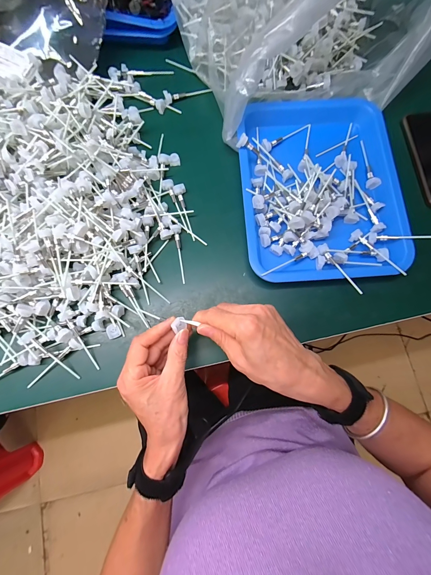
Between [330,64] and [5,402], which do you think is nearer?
[5,402]

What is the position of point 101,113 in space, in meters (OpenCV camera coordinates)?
(-0.175, -0.266, 0.393)

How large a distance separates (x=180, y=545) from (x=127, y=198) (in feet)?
1.293

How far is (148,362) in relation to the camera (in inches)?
10.82

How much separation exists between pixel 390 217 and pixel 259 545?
0.411 m

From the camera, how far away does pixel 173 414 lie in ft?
0.831

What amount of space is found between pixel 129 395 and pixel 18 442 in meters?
1.146

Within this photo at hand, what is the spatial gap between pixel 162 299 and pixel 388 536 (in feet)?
1.023

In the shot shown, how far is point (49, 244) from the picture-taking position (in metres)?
0.326

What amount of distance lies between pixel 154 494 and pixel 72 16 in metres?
0.688

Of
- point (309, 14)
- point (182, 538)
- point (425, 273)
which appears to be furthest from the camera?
point (425, 273)

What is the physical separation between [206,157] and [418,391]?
1.301 m

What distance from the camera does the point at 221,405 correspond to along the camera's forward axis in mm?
578

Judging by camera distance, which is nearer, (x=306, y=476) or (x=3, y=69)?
(x=306, y=476)

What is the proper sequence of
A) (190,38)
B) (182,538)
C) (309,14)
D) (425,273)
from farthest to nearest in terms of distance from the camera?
(190,38), (425,273), (309,14), (182,538)

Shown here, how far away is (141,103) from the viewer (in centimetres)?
44.0

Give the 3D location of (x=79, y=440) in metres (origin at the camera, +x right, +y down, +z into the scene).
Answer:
(-0.549, 0.621, 1.040)

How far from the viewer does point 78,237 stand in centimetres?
32.4

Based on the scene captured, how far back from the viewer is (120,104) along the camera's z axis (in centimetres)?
42.2

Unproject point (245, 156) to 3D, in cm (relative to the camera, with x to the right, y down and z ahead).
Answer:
(4.4, -19.2, 37.7)

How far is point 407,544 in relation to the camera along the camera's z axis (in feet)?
0.574

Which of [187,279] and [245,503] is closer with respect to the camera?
[245,503]

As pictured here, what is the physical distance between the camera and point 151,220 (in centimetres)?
37.7
